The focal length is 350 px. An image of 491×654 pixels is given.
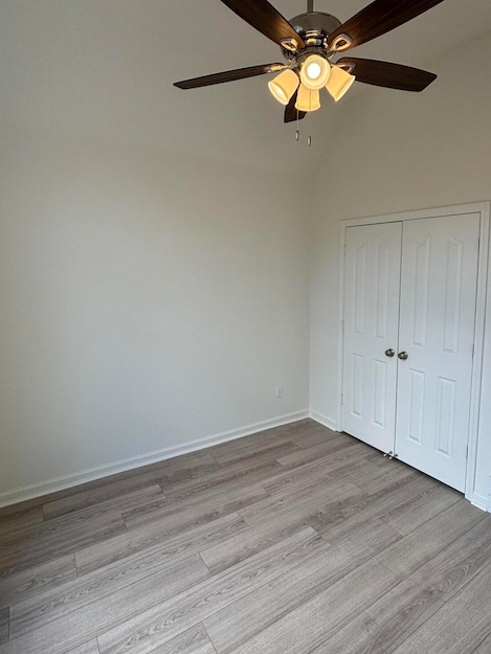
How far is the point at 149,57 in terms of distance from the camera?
208 cm

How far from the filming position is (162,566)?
2.12m

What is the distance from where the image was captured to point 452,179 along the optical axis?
2323 mm

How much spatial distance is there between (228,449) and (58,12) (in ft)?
11.0

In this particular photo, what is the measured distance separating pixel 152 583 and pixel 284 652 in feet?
2.49

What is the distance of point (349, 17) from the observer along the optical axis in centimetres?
186

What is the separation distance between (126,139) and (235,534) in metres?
2.89

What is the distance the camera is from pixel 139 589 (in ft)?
6.53

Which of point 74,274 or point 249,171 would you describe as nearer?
point 74,274

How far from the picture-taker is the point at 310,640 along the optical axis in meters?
1.69

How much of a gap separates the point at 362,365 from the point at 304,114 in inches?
90.8

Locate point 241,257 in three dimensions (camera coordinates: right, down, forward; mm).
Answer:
(-32, -688, 3294)

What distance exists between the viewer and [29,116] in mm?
2284

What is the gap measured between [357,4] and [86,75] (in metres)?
1.70

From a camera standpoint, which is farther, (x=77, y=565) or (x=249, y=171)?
(x=249, y=171)

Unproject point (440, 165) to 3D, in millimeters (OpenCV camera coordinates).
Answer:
(1427, -1191, 2381)

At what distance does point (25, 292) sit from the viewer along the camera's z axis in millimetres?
2499

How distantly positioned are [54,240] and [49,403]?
3.95ft

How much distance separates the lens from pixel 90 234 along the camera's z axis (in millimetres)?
2635

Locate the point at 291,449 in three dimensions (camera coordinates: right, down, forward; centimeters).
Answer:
(43, 109, 332)

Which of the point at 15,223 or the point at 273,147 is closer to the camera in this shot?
the point at 15,223
